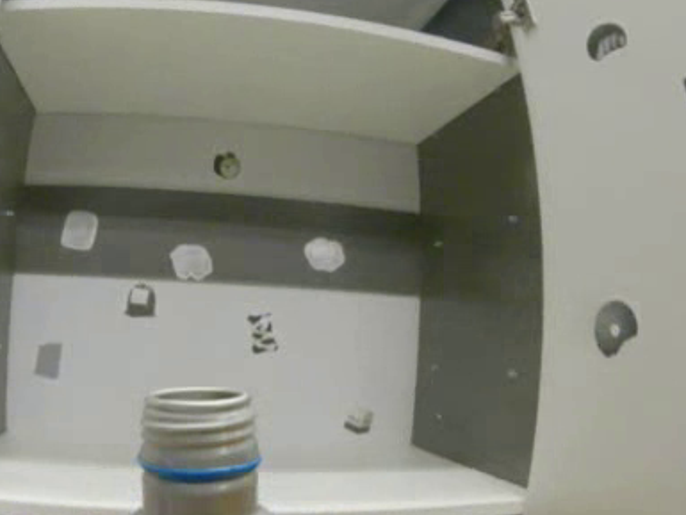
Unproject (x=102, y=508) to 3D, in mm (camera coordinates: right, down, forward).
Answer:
(-147, 177, 299)

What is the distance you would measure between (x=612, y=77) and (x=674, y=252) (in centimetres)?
15.8

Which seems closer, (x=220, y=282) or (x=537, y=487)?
(x=537, y=487)

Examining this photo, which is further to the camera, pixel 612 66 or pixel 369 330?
pixel 369 330

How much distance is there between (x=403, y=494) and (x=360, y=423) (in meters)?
0.24

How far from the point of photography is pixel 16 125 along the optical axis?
511 mm

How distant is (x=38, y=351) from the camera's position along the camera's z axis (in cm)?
53.5

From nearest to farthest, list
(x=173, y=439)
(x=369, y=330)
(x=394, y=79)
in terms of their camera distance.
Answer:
(x=173, y=439) → (x=394, y=79) → (x=369, y=330)

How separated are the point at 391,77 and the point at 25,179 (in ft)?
1.36

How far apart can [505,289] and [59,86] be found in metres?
0.50

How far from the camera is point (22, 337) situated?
1.743 feet

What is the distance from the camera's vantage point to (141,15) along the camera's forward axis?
0.42m

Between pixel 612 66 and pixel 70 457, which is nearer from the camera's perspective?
pixel 612 66

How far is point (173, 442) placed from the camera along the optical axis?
108 mm

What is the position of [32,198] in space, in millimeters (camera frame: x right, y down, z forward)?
(-335, -86, 562)

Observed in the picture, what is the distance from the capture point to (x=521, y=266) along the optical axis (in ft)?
1.62

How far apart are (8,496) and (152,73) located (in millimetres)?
459

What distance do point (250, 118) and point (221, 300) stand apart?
248 millimetres

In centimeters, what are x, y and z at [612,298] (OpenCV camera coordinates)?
(19.2, 2.4, 37.1)

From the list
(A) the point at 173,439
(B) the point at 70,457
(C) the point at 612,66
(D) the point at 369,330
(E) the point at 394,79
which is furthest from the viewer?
(D) the point at 369,330

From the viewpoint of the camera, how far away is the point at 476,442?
522 millimetres

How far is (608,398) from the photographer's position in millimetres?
353

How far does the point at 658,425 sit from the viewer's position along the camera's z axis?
0.30 m
